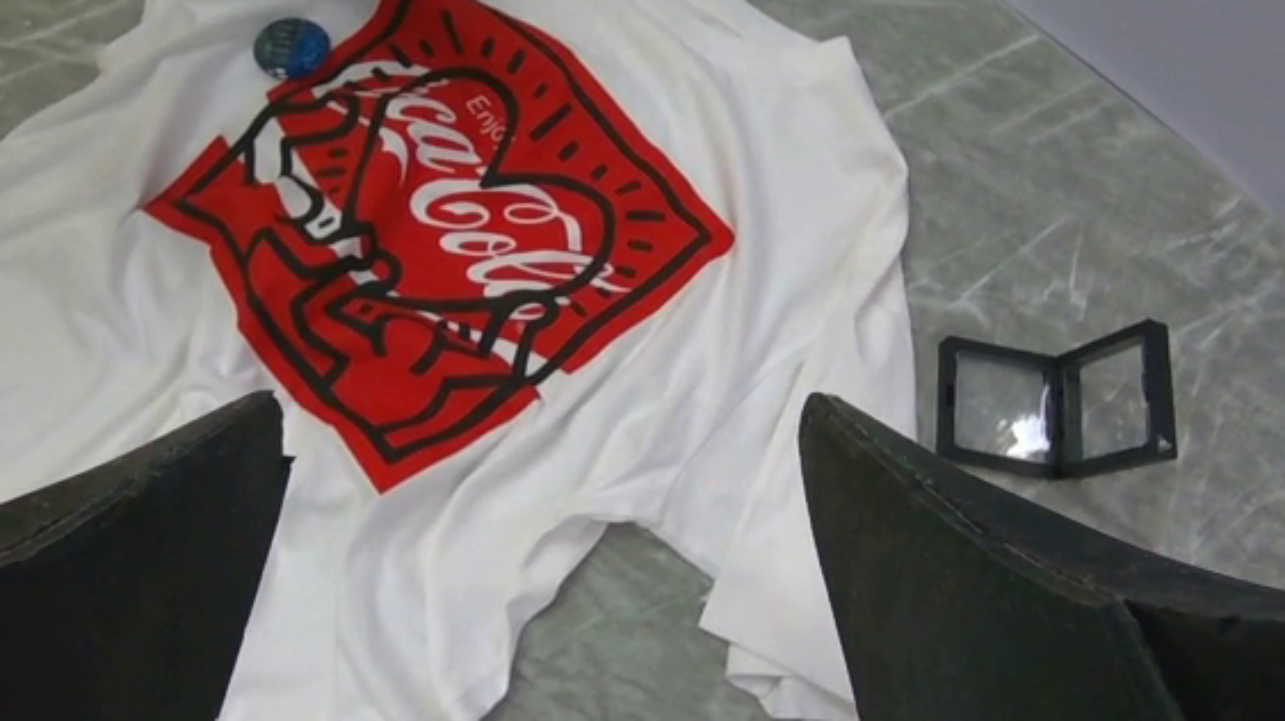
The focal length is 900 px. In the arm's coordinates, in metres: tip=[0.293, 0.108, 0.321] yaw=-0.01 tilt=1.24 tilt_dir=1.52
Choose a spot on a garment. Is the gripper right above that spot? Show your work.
Garment: pixel (542, 263)
Going straight down, the gripper lands at: (498, 570)
Gap right in the picture ≈ 0.018 m
Gap up in the picture ≈ 0.161 m
Picture right, in the arm's axes = (cos(yaw), sin(yaw)) = (cos(-0.01), sin(-0.01)) = (1.000, -0.010)
Picture up, in the arm's axes = (-sin(yaw), cos(yaw)) = (0.010, 1.000)
Move = gap right * picture right + gap up * picture up = 0.018 * (1.000, -0.010) + 0.161 * (0.010, 1.000) = (0.020, 0.161) m
Goal = tip + move = (0.293, 0.108) + (0.020, 0.161) = (0.313, 0.269) m
Length of the move = sqrt(0.020^2 + 0.161^2) = 0.162 m
Lined up (within 0.02 m)? 0.162 >= 0.02, so no
